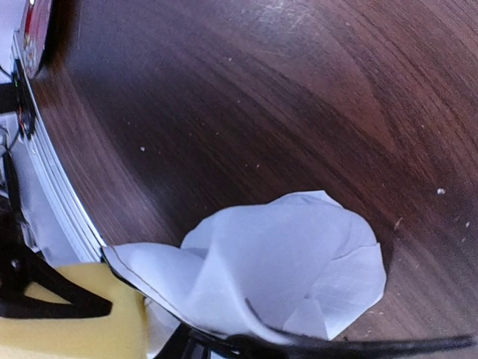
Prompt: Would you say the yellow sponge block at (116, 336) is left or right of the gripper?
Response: left

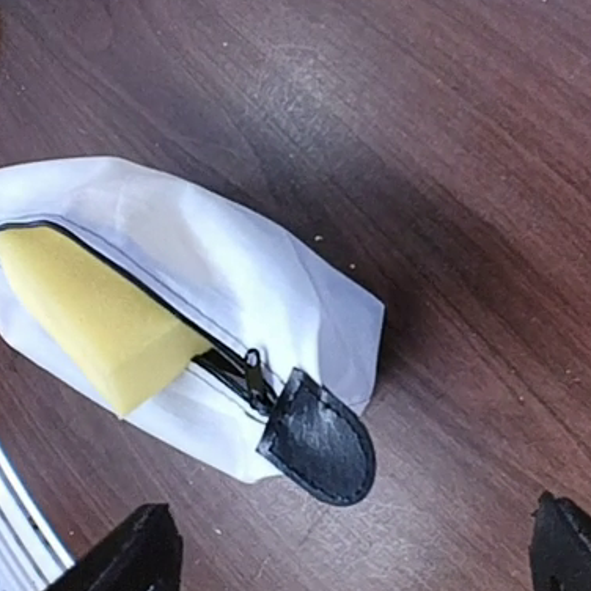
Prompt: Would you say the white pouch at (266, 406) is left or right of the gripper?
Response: left

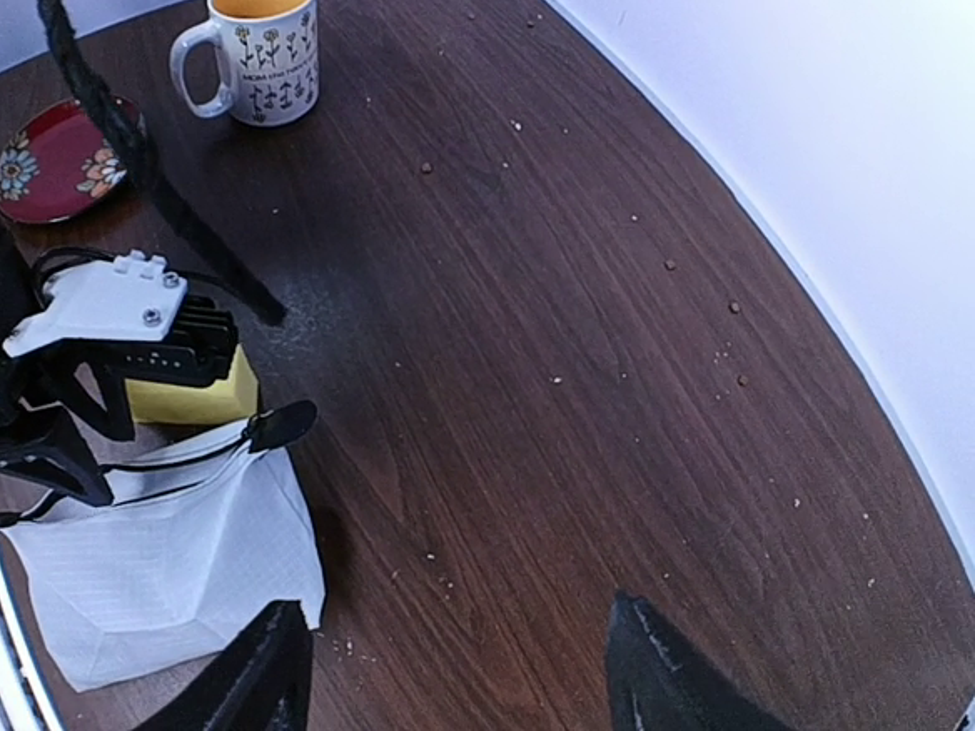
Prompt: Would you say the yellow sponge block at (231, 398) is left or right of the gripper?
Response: left

